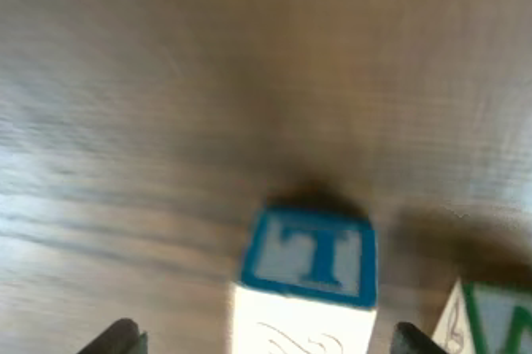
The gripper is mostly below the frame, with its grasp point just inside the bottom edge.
Before approaching the light-wood block at pixel (x=304, y=289), the arm must first move 1 cm right and 0 cm up.
The arm's lateral step to align the jaws with the small green-lettered light-wood cube at pixel (x=512, y=334) is 6 cm right.
Measured from the camera, the small green-lettered light-wood cube at pixel (x=512, y=334) is 12 cm away.
The light-wood block at pixel (x=304, y=289) lies at roughly 11 cm from the camera.
